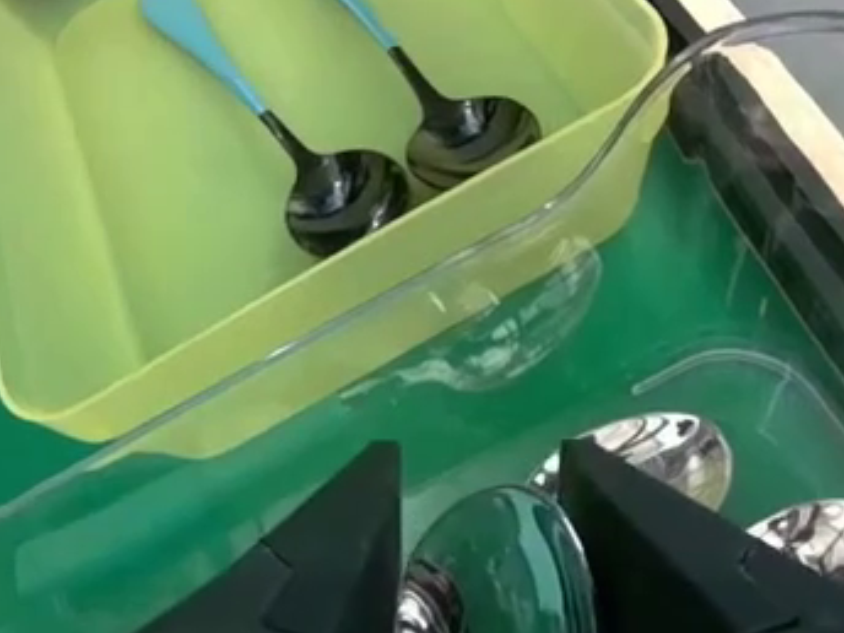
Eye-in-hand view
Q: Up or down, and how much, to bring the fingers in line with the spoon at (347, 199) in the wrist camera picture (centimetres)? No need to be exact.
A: Up 1 centimeter.
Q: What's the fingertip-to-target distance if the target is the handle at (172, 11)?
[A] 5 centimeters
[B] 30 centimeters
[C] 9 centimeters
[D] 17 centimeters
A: B
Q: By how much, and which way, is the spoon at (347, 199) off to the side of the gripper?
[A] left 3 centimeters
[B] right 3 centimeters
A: A
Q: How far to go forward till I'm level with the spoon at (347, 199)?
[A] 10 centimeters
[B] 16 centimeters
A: B
